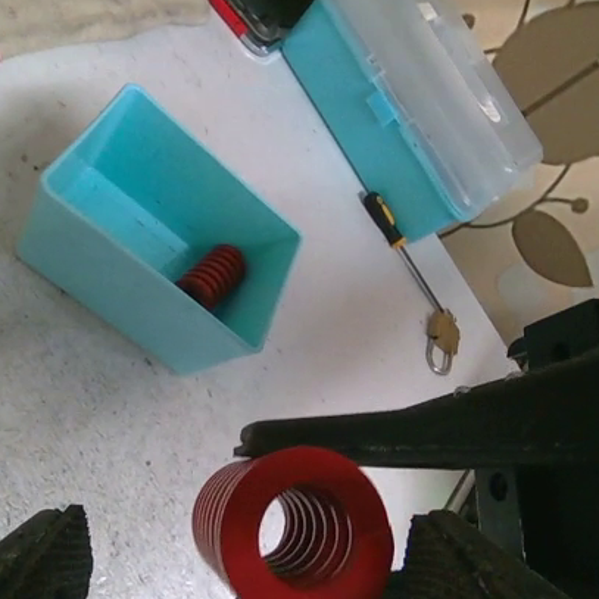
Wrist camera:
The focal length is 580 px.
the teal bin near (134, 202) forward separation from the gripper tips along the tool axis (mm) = 318
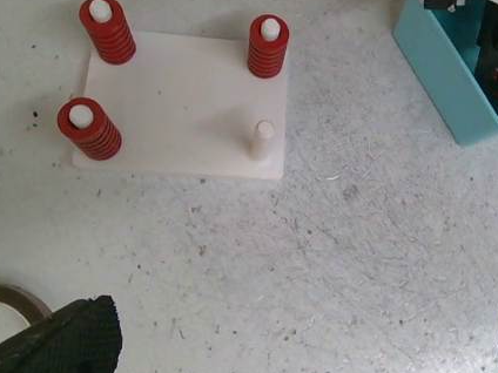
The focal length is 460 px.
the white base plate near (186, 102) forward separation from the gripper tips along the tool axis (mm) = 283
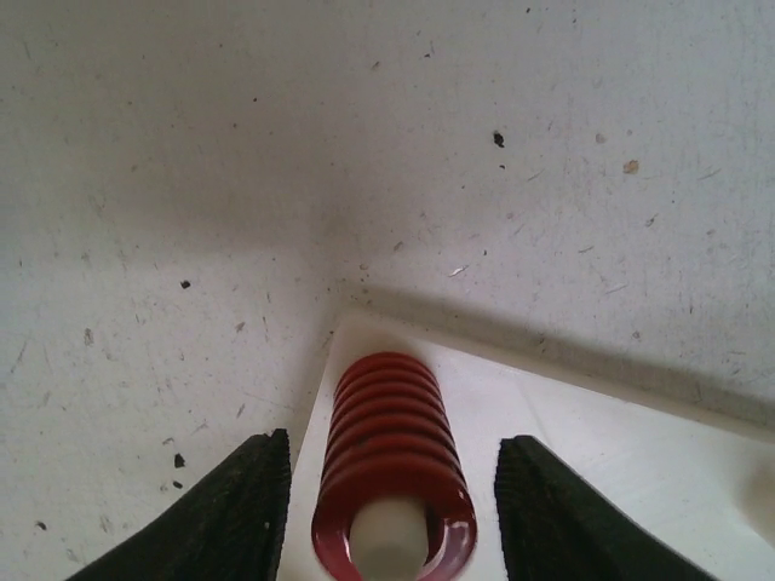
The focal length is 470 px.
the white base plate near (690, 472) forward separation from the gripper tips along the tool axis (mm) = 34
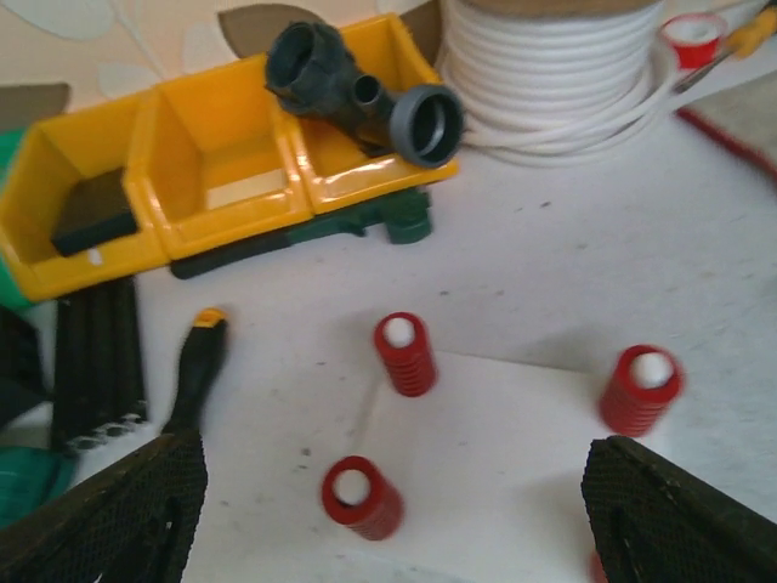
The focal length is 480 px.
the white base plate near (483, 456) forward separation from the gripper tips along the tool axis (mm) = 125
